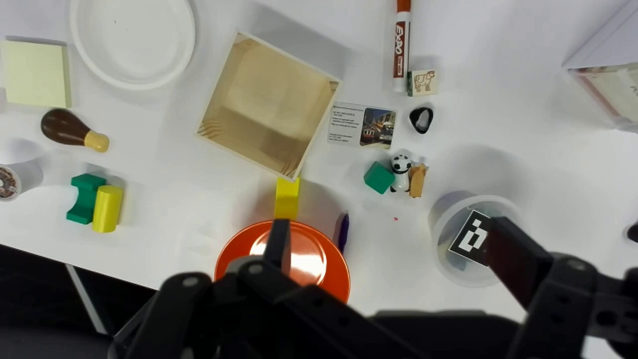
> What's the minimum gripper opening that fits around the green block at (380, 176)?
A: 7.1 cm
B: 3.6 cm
B: 3.6 cm
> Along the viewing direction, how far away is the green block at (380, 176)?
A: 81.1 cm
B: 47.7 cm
B: 47.7 cm
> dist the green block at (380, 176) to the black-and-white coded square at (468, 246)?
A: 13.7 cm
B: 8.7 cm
A: 13.7 cm
